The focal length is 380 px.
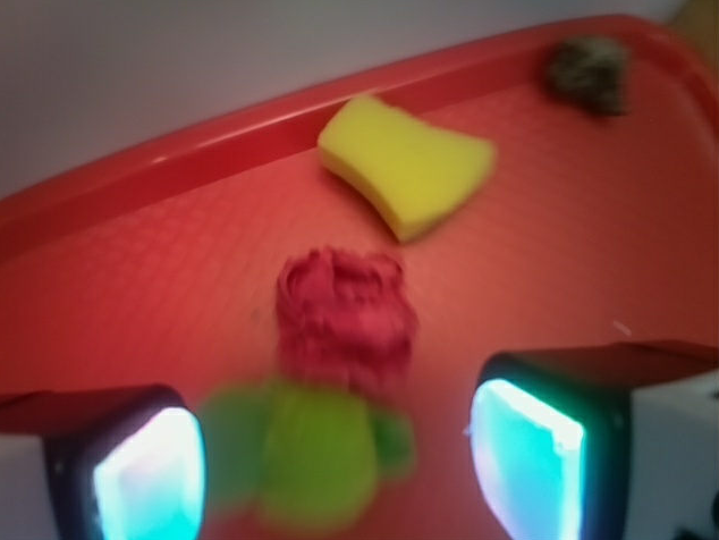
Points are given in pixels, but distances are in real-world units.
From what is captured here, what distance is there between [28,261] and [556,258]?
20.7 centimetres

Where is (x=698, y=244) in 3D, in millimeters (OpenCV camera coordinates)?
(152, -12, 159)

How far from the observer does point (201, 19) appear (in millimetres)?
111

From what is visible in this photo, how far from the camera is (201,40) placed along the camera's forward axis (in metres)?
0.116

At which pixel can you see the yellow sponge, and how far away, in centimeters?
(405, 161), 13.2 centimeters

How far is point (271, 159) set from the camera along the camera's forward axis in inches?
5.78

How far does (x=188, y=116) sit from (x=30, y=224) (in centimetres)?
7.4

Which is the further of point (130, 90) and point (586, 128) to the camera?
point (586, 128)

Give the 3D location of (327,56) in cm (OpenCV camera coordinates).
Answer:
(-1.2, -8.2, 14.1)

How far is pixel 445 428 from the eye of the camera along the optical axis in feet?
0.442

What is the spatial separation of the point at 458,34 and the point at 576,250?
10.1 cm

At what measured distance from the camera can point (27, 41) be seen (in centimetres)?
9.1

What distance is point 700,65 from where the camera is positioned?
0.169 meters

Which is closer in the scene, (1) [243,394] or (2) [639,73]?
(1) [243,394]

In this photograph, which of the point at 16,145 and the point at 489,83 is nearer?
the point at 16,145

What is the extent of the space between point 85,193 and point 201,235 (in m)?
0.047

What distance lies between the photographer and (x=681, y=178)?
165mm

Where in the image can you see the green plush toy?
(298, 450)

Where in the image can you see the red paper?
(343, 310)

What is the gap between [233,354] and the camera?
0.433 ft
